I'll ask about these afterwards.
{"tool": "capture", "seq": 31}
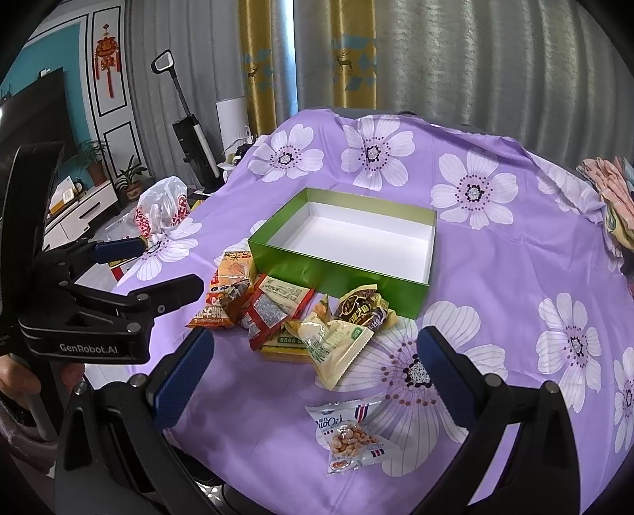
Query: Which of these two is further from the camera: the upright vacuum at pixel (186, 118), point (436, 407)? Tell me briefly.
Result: The upright vacuum at pixel (186, 118) sits farther back.
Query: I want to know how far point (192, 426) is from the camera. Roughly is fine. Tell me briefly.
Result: The depth is 20 cm.
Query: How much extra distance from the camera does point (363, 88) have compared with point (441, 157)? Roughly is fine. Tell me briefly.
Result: Point (363, 88) is 34 cm farther back.
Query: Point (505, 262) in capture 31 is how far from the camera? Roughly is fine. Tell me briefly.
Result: That's 37 cm.
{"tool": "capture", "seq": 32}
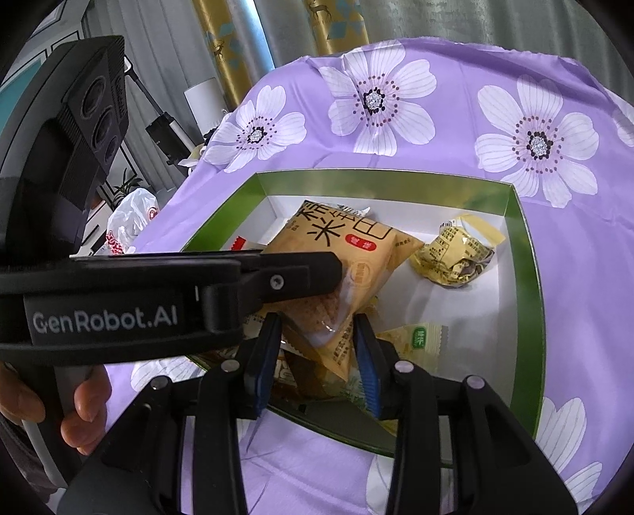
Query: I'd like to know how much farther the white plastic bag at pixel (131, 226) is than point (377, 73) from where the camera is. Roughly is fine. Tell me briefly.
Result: Something like 28 cm.
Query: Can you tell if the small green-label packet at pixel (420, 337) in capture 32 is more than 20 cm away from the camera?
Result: Nope
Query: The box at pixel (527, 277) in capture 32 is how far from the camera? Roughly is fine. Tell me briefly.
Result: Maybe 11 cm.
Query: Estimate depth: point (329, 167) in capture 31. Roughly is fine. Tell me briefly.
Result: 71 cm from the camera.
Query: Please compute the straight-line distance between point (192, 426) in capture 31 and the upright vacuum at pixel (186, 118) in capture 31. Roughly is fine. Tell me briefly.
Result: Best guess: 145 cm.
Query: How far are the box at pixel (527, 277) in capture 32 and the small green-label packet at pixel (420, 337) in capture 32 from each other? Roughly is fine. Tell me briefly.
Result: Roughly 8 cm in a straight line.
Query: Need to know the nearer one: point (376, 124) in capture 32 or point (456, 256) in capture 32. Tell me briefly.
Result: Point (456, 256) in capture 32.
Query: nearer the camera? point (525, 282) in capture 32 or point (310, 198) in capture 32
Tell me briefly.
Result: Point (525, 282) in capture 32 is nearer the lens.
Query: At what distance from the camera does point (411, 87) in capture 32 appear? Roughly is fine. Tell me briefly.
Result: Somewhere near 31 cm.
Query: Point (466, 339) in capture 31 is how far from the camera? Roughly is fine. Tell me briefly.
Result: The depth is 28 cm.
